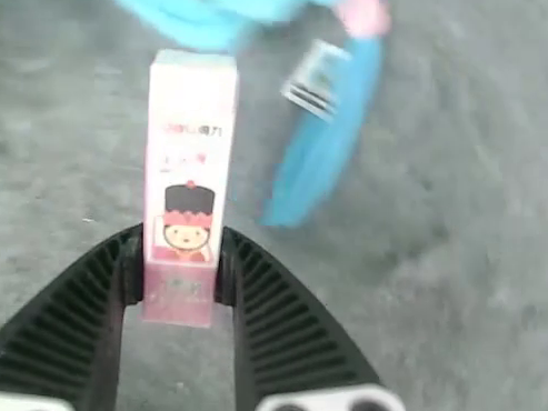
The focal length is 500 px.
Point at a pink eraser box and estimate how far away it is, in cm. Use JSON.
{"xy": [189, 174], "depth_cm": 11.1}
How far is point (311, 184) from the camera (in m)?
0.228
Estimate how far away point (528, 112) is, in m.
0.241
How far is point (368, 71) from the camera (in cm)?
22.8
